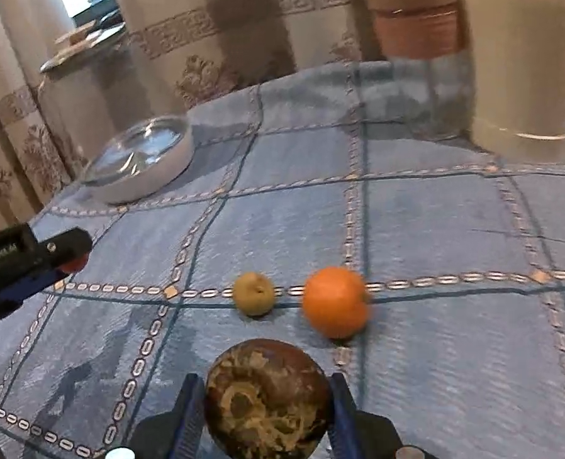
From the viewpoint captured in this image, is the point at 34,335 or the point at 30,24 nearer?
the point at 34,335

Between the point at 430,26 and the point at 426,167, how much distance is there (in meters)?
0.13

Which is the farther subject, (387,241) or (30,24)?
(30,24)

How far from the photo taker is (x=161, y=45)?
50.0 centimetres

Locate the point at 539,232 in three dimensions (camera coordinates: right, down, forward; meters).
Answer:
(0.179, -0.004, 0.227)

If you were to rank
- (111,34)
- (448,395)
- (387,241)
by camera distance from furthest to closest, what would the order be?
(111,34), (387,241), (448,395)

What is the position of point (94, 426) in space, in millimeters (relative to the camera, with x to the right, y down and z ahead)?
(-113, 115, 190)

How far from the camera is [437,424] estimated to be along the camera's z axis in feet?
0.50

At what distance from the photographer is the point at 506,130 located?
1.016ft

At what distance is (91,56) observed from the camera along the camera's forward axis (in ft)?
1.10

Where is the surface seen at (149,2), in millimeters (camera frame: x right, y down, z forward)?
(-179, -331, 461)

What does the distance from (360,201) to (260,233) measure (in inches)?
3.24

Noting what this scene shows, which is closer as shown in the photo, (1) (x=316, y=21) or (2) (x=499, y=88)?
(2) (x=499, y=88)

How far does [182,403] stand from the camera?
0.309 ft

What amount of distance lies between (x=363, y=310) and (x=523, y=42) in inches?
10.46

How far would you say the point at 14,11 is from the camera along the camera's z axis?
0.45 m

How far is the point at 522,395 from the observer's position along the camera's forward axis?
0.489ft

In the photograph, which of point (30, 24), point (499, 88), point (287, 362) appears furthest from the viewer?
point (30, 24)

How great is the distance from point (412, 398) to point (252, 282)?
114mm

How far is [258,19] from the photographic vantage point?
1.688 feet

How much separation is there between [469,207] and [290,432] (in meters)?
0.23

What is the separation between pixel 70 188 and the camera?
501 mm

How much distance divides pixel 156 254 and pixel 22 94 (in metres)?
0.45
